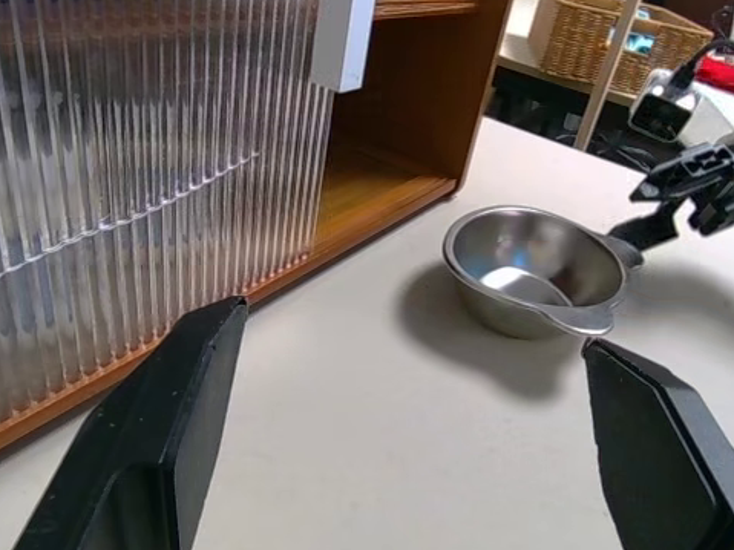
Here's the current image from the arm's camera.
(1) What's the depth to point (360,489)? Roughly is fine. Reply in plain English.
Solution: 0.26m or so.
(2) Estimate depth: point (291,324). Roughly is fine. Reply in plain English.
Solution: It's about 0.36m away.
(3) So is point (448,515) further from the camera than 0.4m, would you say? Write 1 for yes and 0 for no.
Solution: 0
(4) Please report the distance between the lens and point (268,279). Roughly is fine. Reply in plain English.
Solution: Estimated at 0.35m.
